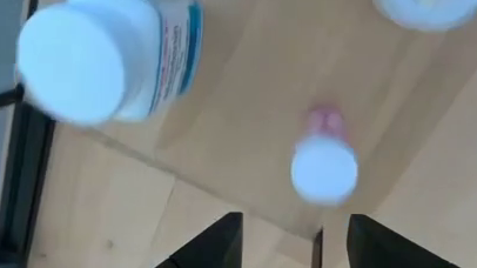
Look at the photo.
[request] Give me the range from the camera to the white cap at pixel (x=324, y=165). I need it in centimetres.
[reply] 14.8
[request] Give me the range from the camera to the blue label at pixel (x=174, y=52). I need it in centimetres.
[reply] 16.5
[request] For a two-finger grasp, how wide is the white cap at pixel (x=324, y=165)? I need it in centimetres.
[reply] 2.6
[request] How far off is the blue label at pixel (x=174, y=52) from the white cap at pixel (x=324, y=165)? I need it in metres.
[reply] 0.081
